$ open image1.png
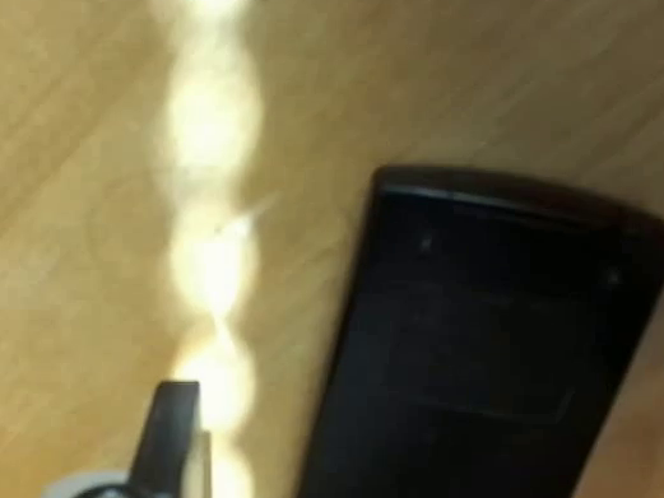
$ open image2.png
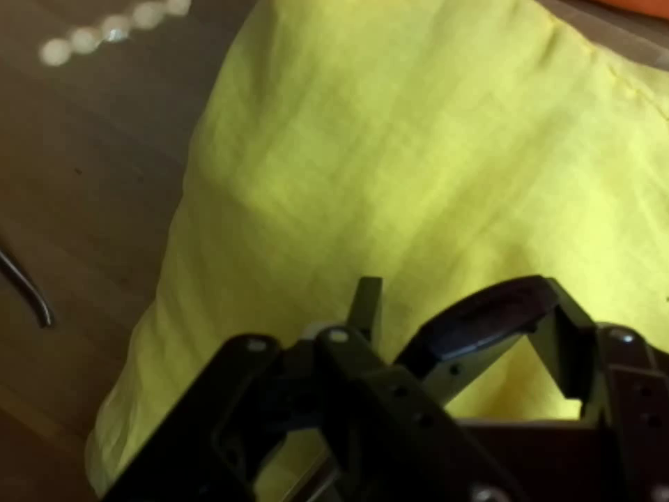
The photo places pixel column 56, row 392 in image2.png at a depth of 45.8 centimeters.
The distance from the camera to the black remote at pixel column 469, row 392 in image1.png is 16.7 centimeters.
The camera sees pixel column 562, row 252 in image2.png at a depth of 19.8 centimeters.
